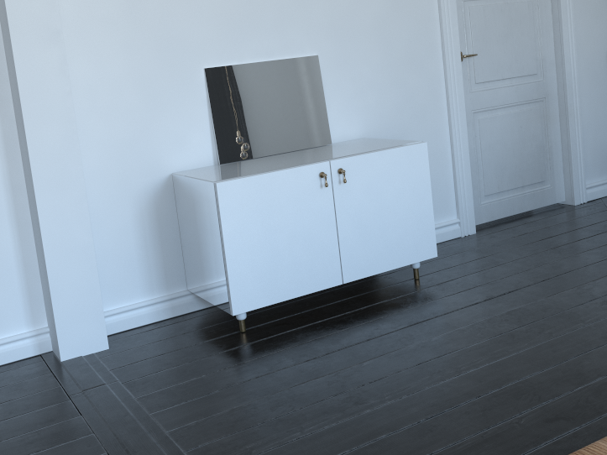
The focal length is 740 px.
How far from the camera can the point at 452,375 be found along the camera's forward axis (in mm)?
2857

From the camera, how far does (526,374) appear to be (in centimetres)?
280

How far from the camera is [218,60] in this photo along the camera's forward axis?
3.77 m

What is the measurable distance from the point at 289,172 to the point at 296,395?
1068 millimetres

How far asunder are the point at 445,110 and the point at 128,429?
2823 mm

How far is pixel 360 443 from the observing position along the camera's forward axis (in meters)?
2.45

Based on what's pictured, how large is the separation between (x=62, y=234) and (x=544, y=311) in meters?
2.17

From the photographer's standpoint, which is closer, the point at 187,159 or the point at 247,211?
the point at 247,211

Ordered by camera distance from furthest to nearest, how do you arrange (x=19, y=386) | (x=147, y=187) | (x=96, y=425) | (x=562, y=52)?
(x=562, y=52), (x=147, y=187), (x=19, y=386), (x=96, y=425)

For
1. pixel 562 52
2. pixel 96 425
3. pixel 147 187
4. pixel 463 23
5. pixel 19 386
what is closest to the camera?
pixel 96 425

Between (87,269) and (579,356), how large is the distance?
6.88 ft

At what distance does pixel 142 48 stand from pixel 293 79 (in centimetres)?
86

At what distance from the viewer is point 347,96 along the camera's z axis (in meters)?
4.21

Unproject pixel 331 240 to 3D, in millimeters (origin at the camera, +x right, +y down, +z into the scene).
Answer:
(132, 59, 3604)

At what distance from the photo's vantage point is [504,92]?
16.1 ft

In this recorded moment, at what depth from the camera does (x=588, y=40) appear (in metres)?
5.17

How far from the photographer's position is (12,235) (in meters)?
3.37

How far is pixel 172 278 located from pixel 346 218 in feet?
3.11

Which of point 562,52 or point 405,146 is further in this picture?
point 562,52

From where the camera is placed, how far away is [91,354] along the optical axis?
3431mm

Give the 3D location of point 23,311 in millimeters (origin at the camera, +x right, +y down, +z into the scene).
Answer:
(-1306, 393, 3449)

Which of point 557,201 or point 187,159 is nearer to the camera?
point 187,159

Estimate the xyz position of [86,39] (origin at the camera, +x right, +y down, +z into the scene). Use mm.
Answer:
(-1032, -895, 3406)
